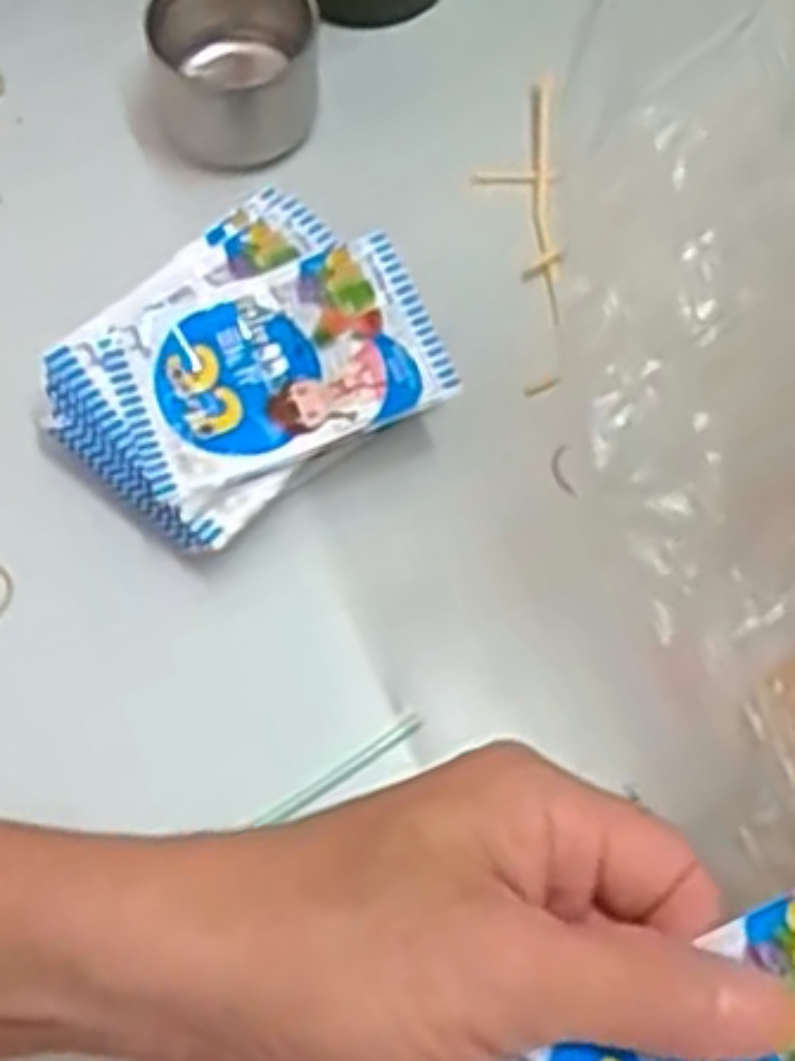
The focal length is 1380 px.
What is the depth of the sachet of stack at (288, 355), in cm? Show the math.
Edges: (144, 407), (417, 286)
Physical size ~ 9.7 cm
Size in the image = sqrt((417 - 144)**2 + (407 - 286)**2) = 299 px
Distance from the camera = focal length * physical size / size in the image = 1380 * 9.7 / 299 = 44.8 cm
